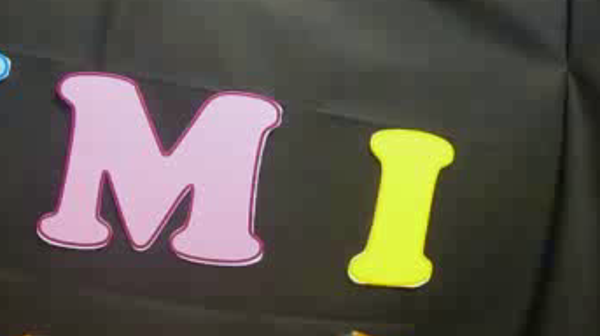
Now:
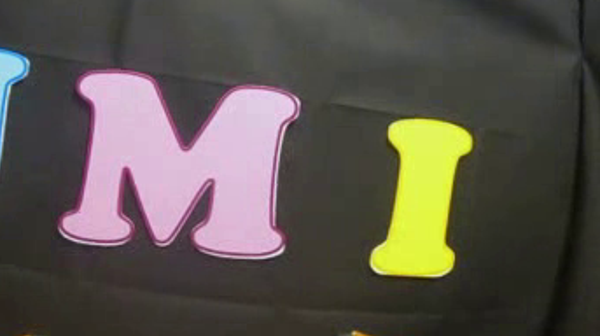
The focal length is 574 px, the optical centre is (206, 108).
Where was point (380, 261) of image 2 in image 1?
[358, 270]
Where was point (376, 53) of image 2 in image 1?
[362, 61]
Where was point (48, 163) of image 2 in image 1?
[27, 165]
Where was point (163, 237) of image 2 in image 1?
[141, 241]
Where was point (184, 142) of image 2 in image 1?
[165, 147]
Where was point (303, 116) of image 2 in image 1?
[285, 123]
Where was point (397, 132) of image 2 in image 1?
[380, 141]
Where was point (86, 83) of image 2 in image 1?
[67, 84]
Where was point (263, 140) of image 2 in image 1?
[244, 147]
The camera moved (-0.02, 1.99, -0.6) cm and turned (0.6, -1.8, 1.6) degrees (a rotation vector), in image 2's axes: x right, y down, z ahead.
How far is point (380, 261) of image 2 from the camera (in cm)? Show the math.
In image 1: (358, 270)
Lens distortion: too large to triangulate
Depth by eye ≈ 84.7 cm
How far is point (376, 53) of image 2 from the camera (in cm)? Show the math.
In image 1: (362, 61)
Lens distortion: too large to triangulate
Depth by eye ≈ 92.7 cm
